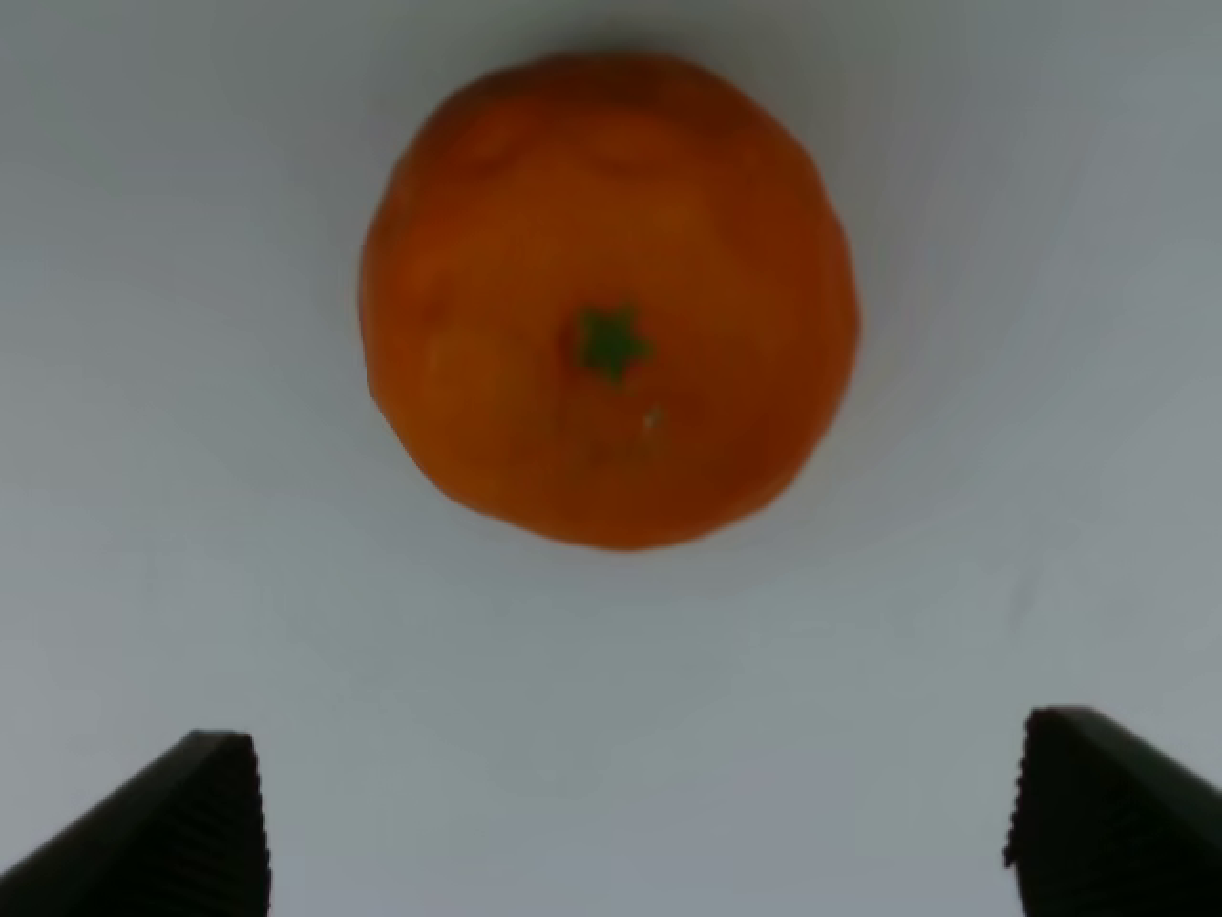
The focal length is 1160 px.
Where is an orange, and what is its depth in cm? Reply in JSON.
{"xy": [606, 302], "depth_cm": 15.3}
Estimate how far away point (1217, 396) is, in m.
0.21
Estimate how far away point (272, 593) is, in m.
0.24
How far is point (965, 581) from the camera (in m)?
0.23
